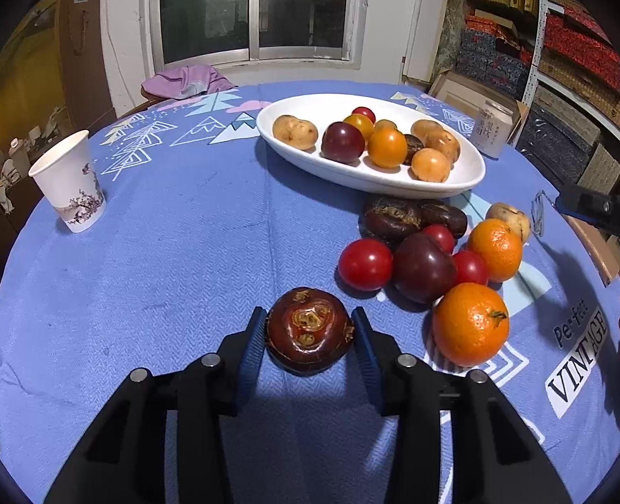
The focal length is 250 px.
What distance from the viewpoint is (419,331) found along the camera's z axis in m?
0.13

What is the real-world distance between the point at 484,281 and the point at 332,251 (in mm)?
103

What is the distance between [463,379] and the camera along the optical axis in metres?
0.06

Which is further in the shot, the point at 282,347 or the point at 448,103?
the point at 448,103

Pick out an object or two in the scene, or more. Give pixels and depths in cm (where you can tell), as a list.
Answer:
- paper cup (69,181)
- desk (171,249): 15.5 cm
- dark reddish-brown fruit (309,330): 10.1 cm

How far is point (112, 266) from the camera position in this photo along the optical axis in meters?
0.14

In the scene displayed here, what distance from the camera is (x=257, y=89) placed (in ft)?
1.36

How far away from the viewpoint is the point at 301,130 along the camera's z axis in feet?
0.68

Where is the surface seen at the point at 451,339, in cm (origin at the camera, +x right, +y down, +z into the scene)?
(6.9, 4.2, 10.0)

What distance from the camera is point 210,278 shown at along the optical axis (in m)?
0.14

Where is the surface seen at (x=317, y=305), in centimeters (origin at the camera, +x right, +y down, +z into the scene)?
(0.3, 2.4, 10.7)

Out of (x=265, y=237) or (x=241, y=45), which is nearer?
(x=265, y=237)

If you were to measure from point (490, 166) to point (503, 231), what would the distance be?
0.25 m

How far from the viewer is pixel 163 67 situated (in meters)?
0.89

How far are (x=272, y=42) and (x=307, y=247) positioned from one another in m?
1.42

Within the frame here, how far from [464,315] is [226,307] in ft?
0.41

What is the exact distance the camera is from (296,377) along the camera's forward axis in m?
0.11

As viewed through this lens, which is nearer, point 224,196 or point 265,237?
point 265,237
